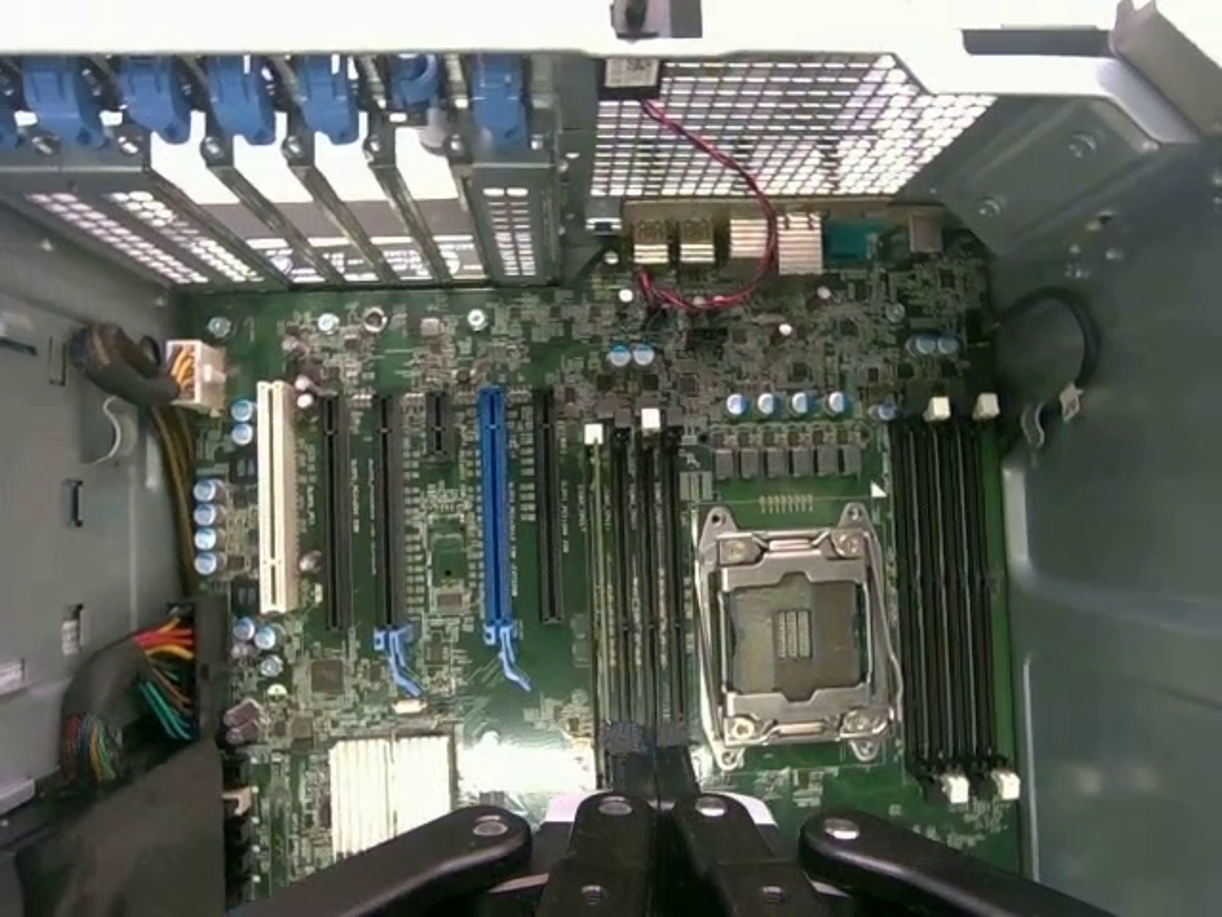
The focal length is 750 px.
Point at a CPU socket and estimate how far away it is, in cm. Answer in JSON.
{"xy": [799, 667], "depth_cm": 29.8}
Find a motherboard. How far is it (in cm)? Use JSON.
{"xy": [524, 535], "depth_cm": 29.7}
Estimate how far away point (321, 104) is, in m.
0.179
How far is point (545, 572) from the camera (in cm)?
28.8
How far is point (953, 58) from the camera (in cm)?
17.4
